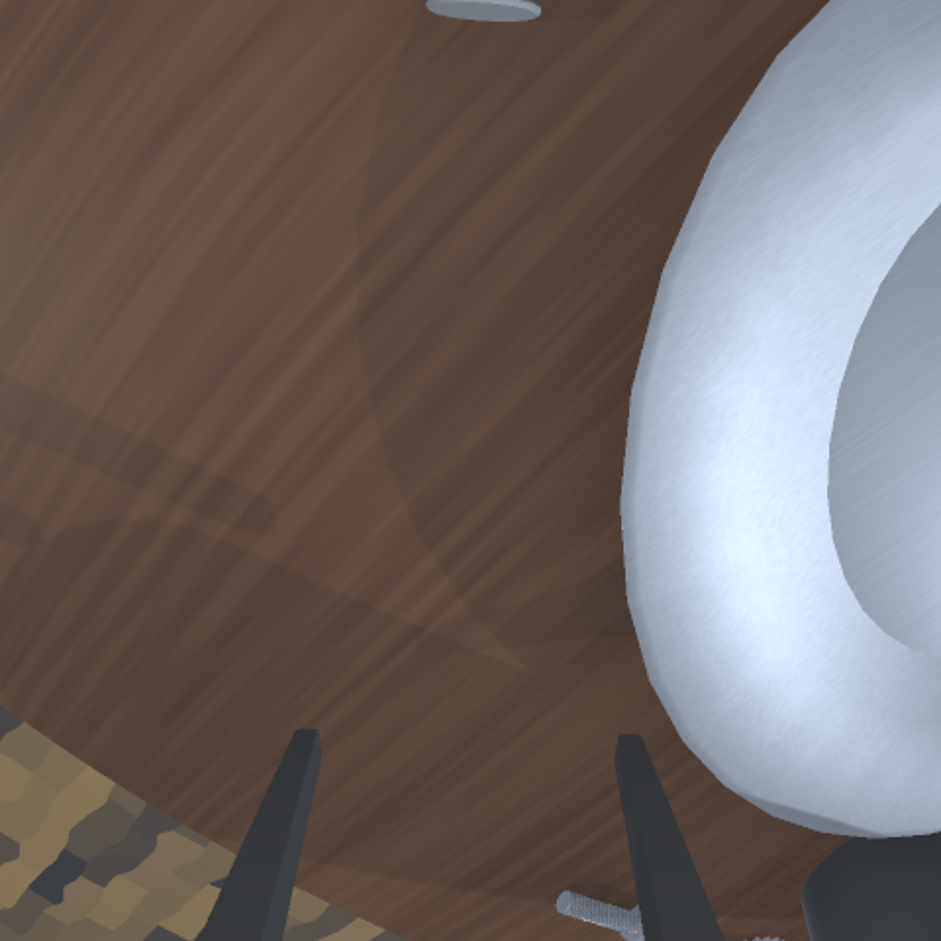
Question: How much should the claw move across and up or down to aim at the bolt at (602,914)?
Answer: right: 1.7 in, down: 4.1 in

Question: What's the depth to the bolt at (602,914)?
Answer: 8.9 in

